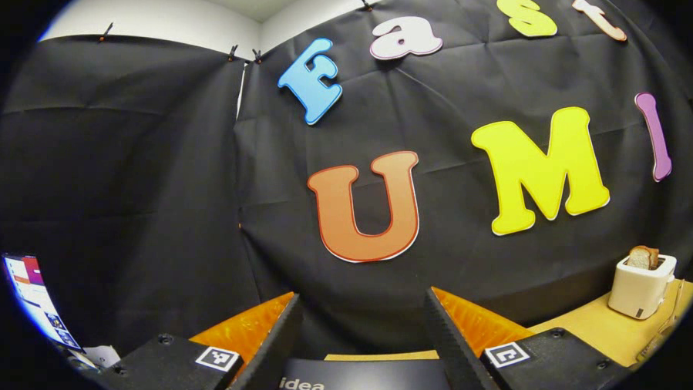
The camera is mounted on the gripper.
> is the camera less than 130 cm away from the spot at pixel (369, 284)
Yes.
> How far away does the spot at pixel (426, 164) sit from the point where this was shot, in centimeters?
~56.1 cm.
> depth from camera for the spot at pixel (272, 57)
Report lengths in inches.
~32.8 in.
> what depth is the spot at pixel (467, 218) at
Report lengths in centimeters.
~51.1 cm.
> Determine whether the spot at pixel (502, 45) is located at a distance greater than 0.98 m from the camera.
No.
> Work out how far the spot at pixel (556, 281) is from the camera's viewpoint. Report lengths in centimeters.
~40.0 cm.
